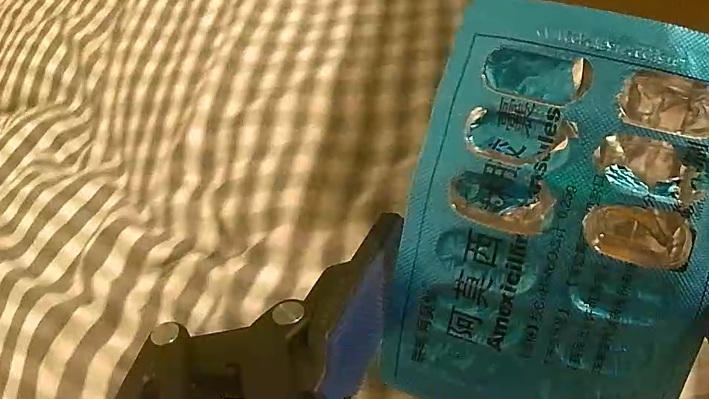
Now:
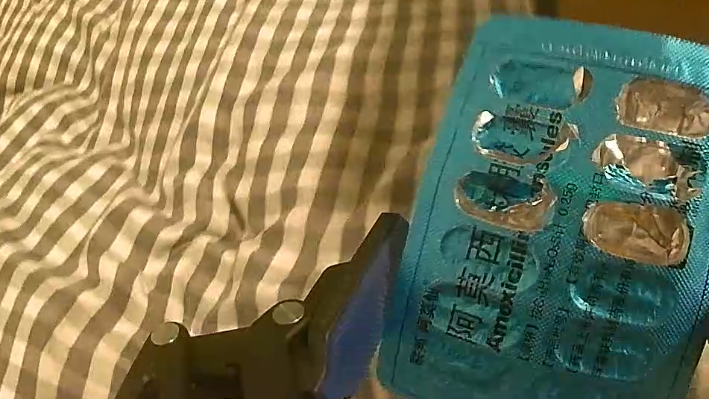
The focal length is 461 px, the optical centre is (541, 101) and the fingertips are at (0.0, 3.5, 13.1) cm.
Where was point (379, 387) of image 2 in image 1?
[369, 393]
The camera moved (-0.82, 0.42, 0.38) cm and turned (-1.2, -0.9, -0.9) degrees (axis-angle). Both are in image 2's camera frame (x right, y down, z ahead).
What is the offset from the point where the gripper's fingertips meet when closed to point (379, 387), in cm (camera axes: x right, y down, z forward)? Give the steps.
Same point in image 1: (369, 393)
Lens distortion: too large to triangulate
Depth by eye ≈ 12.2 cm
Right of the camera ≈ -5.3 cm
Down from the camera ≈ 9.3 cm
From the fingertips = (right, down, depth) − fingertips = (-5.3, 9.3, 12.2) − (0.0, 3.5, 13.1) = (-5.3, 5.8, -0.9) cm
Is that point where the fingertips would close? no
